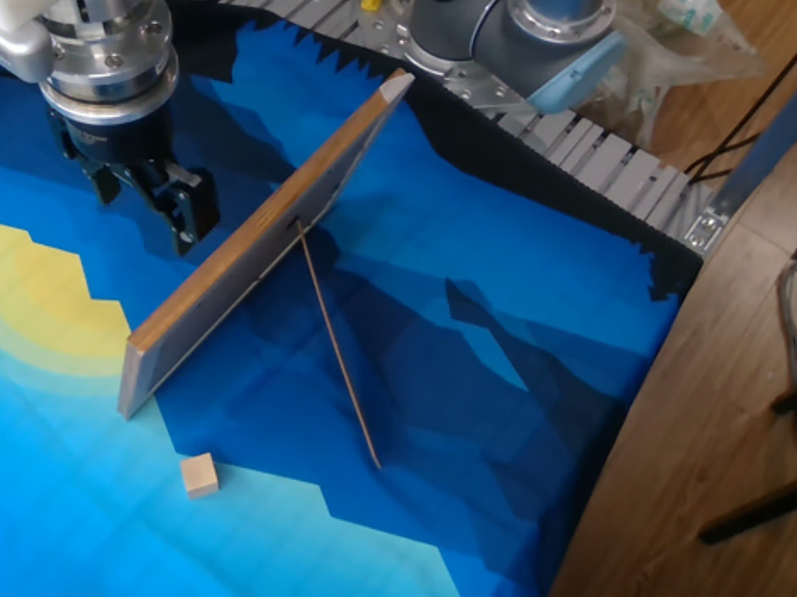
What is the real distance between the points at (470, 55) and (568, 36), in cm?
14.5
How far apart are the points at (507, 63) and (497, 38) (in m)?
0.031
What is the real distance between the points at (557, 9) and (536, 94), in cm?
10.9
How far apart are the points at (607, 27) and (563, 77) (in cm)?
6.4
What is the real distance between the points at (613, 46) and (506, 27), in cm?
11.5
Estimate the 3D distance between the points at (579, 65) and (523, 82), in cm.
6.8
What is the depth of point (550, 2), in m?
0.795
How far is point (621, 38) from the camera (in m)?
0.848
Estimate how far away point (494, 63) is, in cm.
91.1
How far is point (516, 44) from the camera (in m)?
0.863
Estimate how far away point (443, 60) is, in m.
0.989
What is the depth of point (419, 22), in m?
0.975
